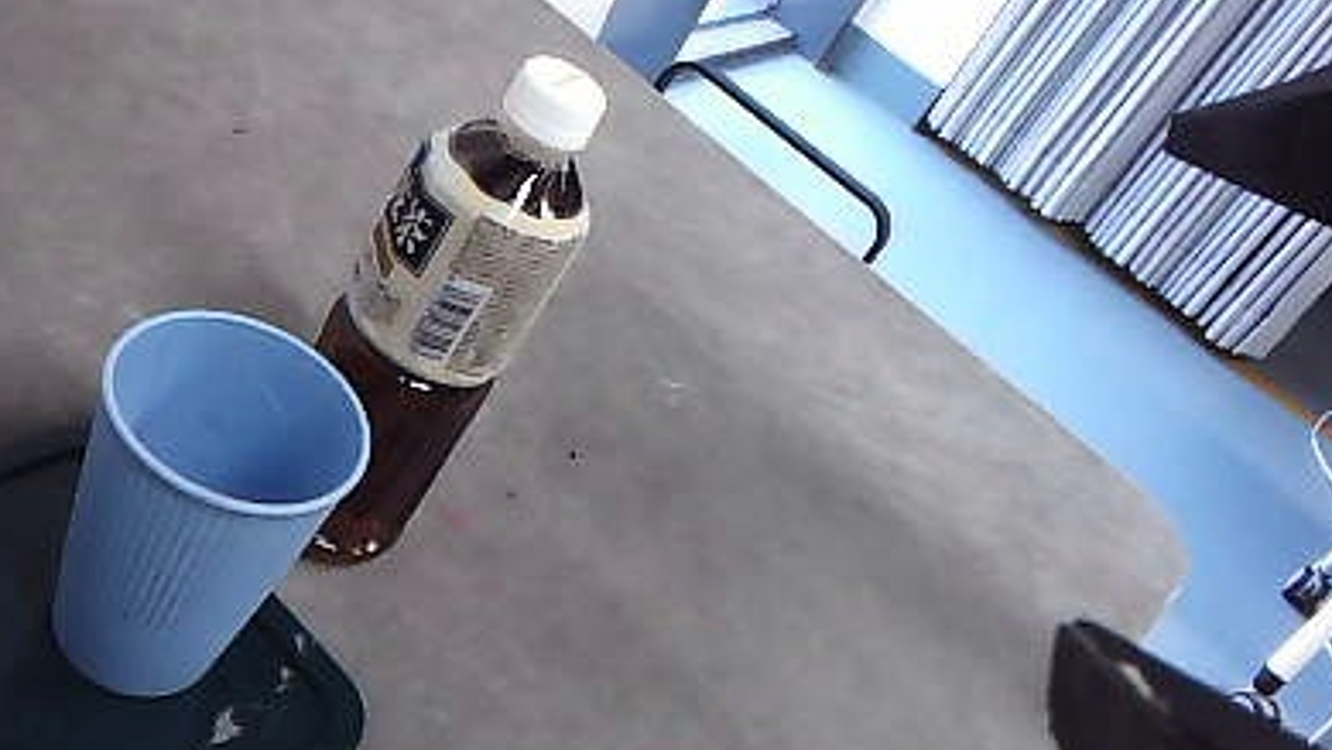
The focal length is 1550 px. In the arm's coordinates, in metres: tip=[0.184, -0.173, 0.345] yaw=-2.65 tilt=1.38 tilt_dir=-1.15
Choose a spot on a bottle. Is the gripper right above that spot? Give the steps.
Bottle: pixel (470, 248)
Going straight down, the gripper lands: below the picture
Offset right in the picture ≈ 0.058 m
Offset up in the picture ≈ 0.357 m
Picture right, in the arm's axes = (cos(yaw), sin(yaw)) = (cos(-2.65), sin(-2.65)) = (-0.882, -0.472)
Picture up, in the arm's axes = (-sin(yaw), cos(yaw)) = (0.472, -0.882)
Move = offset right × picture right + offset up × picture up = 0.058 × (-0.882, -0.472) + 0.357 × (0.472, -0.882) = (0.117, -0.342) m
Goal = tip + move = (0.184, -0.173) + (0.117, -0.342) = (0.301, -0.515) m
Distance to move = √(0.117² + (-0.342)²) = 0.361 m
Lined up (within 0.02 m)? 0.361 ≥ 0.02, so no
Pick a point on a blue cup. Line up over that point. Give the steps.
Blue cup: pixel (227, 440)
Going straight down, the gripper lands: below the picture
Offset right in the picture ≈ 0.004 m
Offset up in the picture ≈ 0.322 m
Picture right, in the arm's axes = (cos(yaw), sin(yaw)) = (cos(-2.65), sin(-2.65)) = (-0.882, -0.472)
Picture up, in the arm's axes = (-sin(yaw), cos(yaw)) = (0.472, -0.882)
Move = offset right × picture right + offset up × picture up = 0.004 × (-0.882, -0.472) + 0.322 × (0.472, -0.882) = (0.148, -0.286) m
Goal = tip + move = (0.184, -0.173) + (0.148, -0.286) = (0.332, -0.459) m
Distance to move = √(0.148² + (-0.286)²) = 0.322 m
Lined up before the move (within 0.02 m)? 0.322 ≥ 0.02, so no
